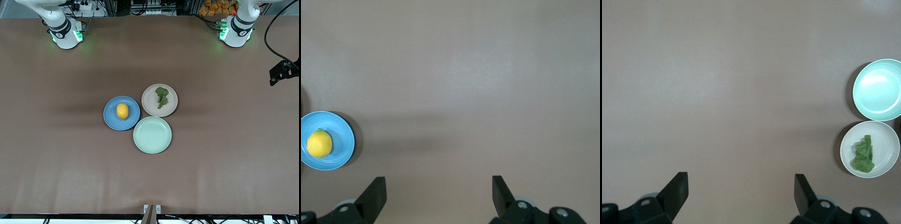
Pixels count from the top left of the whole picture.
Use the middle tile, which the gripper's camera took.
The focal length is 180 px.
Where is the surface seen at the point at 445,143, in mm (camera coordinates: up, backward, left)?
(-102, -611, 22)

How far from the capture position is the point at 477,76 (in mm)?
589

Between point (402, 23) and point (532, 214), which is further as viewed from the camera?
point (402, 23)

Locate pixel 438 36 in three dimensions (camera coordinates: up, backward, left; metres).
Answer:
(0.242, -0.575, 0.043)

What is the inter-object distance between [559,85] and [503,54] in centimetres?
21.6

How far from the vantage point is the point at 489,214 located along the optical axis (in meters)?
0.640

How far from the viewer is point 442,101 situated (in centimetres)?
59.7

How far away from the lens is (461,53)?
0.581 metres

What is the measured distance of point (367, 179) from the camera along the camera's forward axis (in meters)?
0.622

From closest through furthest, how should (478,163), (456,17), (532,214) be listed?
(532,214) → (456,17) → (478,163)

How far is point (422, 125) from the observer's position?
60.4 centimetres

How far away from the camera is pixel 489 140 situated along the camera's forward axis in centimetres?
61.2

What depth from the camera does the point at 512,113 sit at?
0.604 m

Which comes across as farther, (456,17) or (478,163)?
(478,163)

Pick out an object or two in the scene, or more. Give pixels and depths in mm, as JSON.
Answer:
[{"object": "lemon", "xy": [319, 143], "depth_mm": 547}]

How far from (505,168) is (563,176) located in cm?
20.9

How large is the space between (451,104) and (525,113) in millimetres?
249

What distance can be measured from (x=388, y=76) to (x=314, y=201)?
512mm
